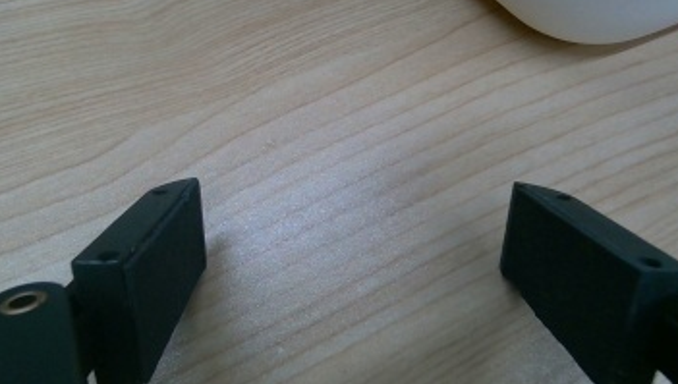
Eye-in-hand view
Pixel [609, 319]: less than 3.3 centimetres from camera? No.
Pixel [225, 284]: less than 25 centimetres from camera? Yes.
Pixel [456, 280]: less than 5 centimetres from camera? No.
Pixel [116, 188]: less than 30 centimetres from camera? Yes.
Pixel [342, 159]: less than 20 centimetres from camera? Yes.
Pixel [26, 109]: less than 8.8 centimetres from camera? No.
